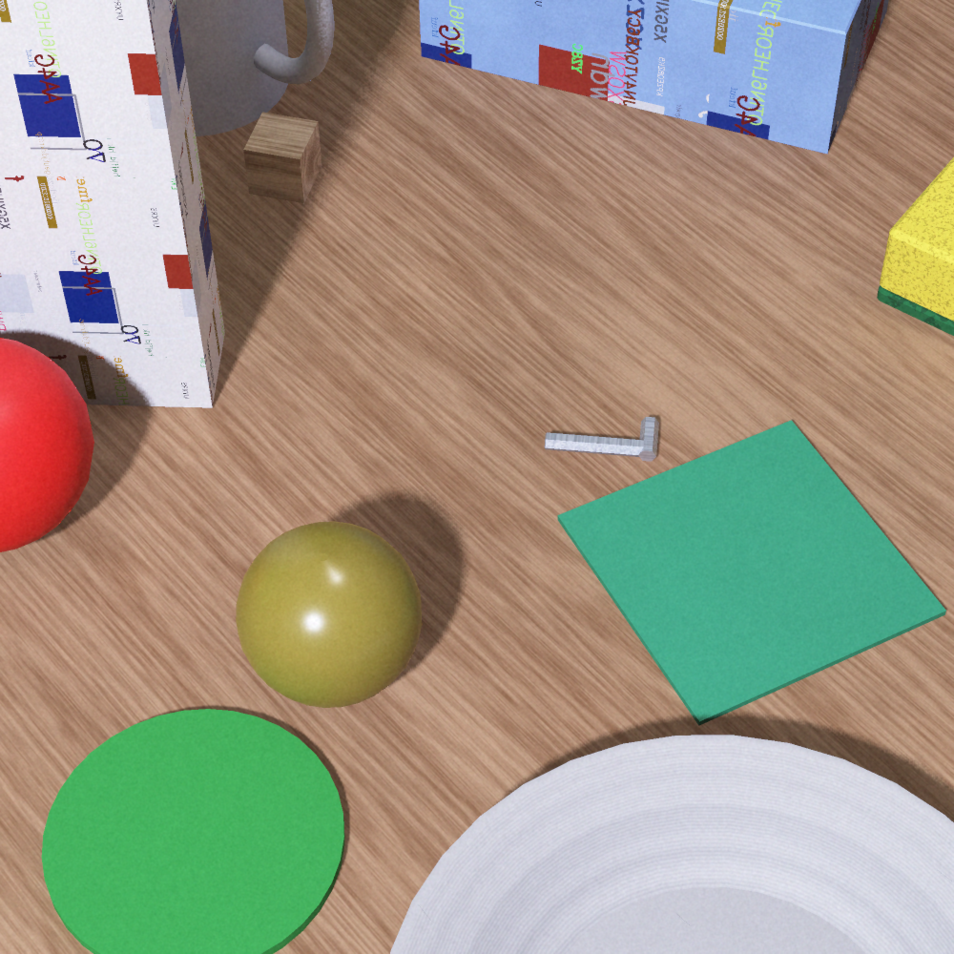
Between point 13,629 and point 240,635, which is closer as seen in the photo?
point 240,635

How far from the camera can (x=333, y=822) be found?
2.027ft

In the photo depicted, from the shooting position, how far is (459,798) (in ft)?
2.058

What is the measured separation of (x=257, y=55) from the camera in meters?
0.806

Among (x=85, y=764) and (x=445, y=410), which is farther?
(x=445, y=410)

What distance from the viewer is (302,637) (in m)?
0.609

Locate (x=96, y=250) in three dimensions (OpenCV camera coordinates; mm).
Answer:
(-123, -73, 672)

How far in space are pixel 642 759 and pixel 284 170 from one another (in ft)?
0.954

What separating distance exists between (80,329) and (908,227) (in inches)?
11.41

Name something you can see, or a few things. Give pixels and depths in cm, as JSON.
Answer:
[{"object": "ball", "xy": [328, 614], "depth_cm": 60.9}, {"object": "coaster", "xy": [194, 838], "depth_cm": 61.5}]

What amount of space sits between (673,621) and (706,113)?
244mm

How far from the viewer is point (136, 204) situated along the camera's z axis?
2.152ft

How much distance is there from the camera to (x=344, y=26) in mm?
866

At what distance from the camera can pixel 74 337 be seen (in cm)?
70.4

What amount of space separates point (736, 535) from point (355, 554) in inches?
5.54

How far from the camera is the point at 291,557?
61.7 centimetres

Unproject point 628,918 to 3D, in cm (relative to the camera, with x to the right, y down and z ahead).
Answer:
(4.3, 12.6, 59.7)

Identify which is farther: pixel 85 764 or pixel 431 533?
pixel 431 533
